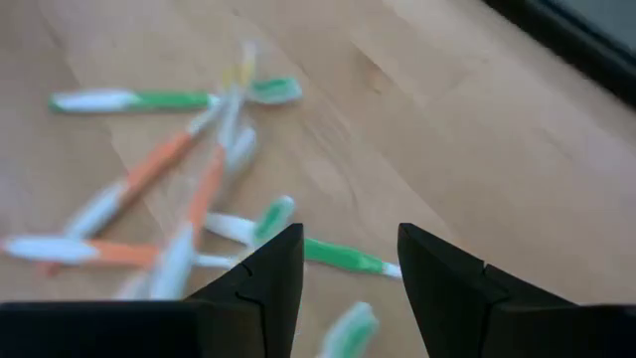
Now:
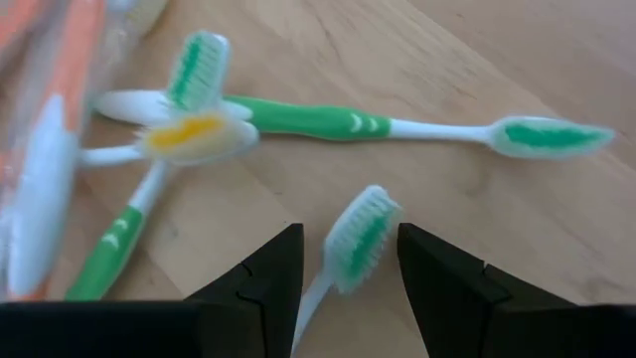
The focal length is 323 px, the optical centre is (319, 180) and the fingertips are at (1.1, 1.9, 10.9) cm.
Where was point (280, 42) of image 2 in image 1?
[323, 195]
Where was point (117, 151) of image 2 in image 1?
[218, 259]
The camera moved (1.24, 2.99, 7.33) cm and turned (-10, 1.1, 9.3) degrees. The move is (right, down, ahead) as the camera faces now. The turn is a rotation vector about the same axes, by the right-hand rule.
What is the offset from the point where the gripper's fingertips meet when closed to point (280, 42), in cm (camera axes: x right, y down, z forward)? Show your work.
In image 1: (323, 195)
Lens distortion: small
Without the rotation = (323, 195) rotated by (10, -1.1, -9.3) degrees = (315, 138)
Disparity in y = 138 − 42 = 96 px
Pixels from centre = 138 − 180 = -42 px
Depth = (focal length × move down − pixels from centre × move ahead) / disparity = (323 × 2.99 − (-42) × 7.33) / 96 = (965.77 − (-307.86)) / 96 = 1273.63 / 96 = 13.3 cm
Right of the camera = (x − centre x) × depth / focal length = (280 − 319) × 13.3 / 323 = -1.6 cm
Down from the camera = (y − centre y) × depth / focal length = (42 − 180) × 13.3 / 323 = -5.7 cm
Offset = (right, down, depth) − fingertips = (-1.6, -5.7, 13.3) − (1.1, 1.9, 10.9) = (-2.7, -7.6, 2.4) cm
Between the fingers? no
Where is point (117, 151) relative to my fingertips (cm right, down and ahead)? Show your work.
In image 1: (218, 259)
Lens distortion: small
Without the rotation = (218, 259) rotated by (10, -1.1, -9.3) degrees = (224, 217)
Disparity in x = 224 − 117 = 107 px
Pixels from centre = 224 − 319 = -95 px
Depth = (focal length × move right − pixels from centre × move ahead) / disparity = (323 × 1.24 − (-95) × 7.33) / 107 = (400.52 − (-696.35)) / 107 = 1096.87 / 107 = 10.3 cm
Right of the camera = (x − centre x) × depth / focal length = (117 − 319) × 10.3 / 323 = -6.4 cm
Down from the camera = (y − centre y) × depth / focal length = (151 − 180) × 10.3 / 323 = -0.9 cm
Offset = (right, down, depth) − fingertips = (-6.4, -0.9, 10.3) − (1.1, 1.9, 10.9) = (-7.5, -2.8, -0.6) cm
Between the fingers? no
